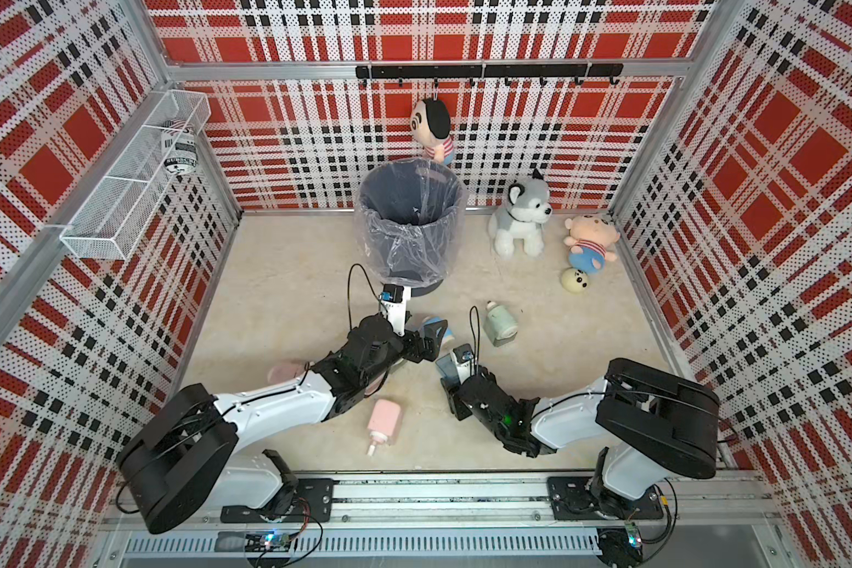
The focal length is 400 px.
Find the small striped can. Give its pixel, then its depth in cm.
(180, 155), 77.9 cm
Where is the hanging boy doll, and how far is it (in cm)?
(437, 141), 94.8 cm
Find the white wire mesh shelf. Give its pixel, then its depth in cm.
(158, 155), 77.1 cm
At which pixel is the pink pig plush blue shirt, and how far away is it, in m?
(591, 238), 1.084 m
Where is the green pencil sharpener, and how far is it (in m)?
(501, 325), 0.900 m
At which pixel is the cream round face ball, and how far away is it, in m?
(575, 281), 1.033 m
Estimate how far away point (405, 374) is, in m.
0.912
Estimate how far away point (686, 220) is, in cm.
97.4
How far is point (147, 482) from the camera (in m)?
0.424
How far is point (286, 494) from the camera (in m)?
0.654
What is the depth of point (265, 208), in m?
1.286
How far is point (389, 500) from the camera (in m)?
0.761
